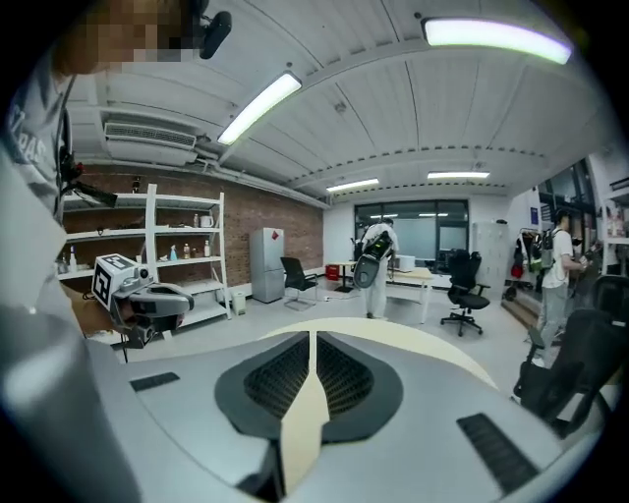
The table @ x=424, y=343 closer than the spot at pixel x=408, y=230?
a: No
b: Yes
b

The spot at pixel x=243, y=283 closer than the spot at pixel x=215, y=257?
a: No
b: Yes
a

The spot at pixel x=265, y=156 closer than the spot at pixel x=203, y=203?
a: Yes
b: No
b

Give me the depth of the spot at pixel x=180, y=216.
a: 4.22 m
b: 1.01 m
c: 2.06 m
c

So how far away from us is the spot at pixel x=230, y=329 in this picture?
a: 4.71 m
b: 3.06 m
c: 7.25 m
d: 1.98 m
d

